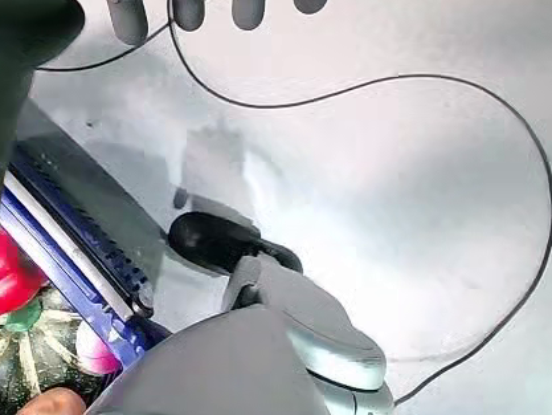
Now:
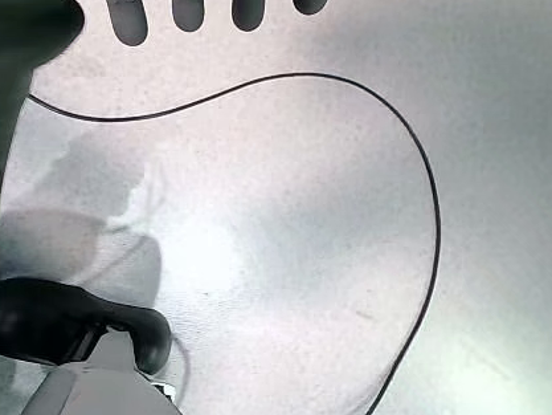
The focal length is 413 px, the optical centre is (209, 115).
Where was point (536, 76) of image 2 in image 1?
out of view
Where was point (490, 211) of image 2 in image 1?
out of view
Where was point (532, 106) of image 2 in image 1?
out of view
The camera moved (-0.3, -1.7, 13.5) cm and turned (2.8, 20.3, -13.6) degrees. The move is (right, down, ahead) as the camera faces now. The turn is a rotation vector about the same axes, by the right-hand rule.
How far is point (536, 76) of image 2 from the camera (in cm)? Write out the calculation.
Same point in image 1: out of view, so can't triangulate
Depth by eye ≈ 64.2 cm
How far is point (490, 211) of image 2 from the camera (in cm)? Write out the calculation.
Same point in image 1: out of view, so can't triangulate
Depth by eye ≈ 56.9 cm
